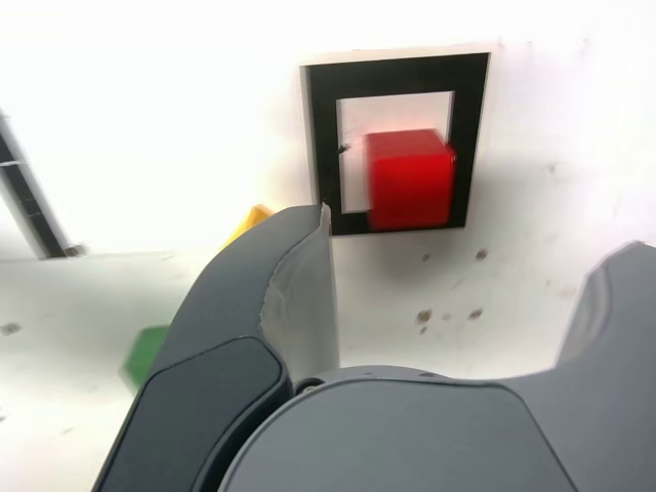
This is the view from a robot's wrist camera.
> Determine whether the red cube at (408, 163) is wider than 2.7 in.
No.
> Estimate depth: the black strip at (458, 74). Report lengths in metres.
0.212 m.
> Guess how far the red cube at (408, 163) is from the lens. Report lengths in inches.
7.7 in.
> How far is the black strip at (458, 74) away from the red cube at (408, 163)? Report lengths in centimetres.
6.2 cm.
